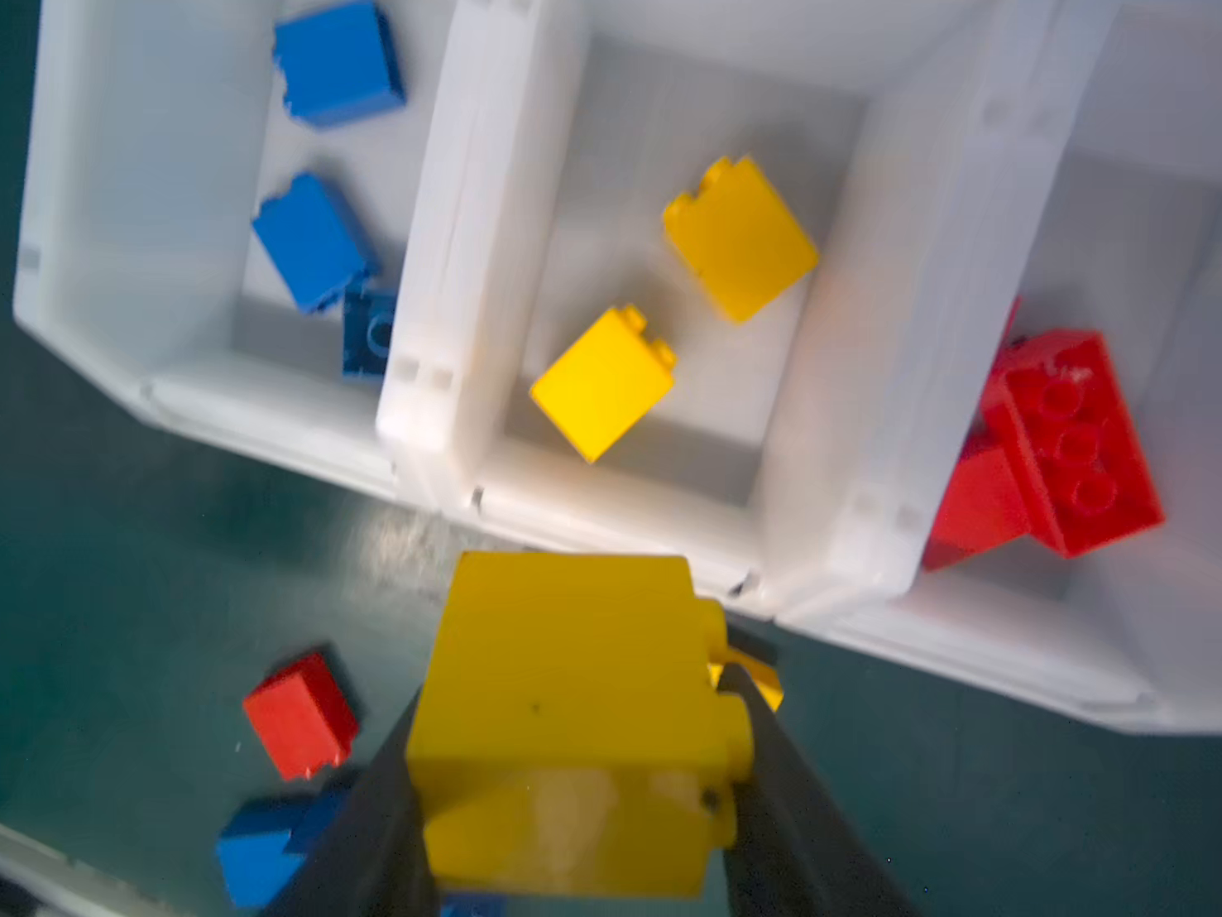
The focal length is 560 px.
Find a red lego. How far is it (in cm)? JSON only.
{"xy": [299, 712], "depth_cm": 23.8}
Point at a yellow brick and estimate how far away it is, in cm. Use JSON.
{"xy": [607, 381], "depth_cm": 18.4}
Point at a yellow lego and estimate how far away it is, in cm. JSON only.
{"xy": [735, 232], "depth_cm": 17.5}
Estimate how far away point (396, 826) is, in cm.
6.5
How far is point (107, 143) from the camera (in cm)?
15.4
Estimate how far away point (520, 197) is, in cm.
15.6
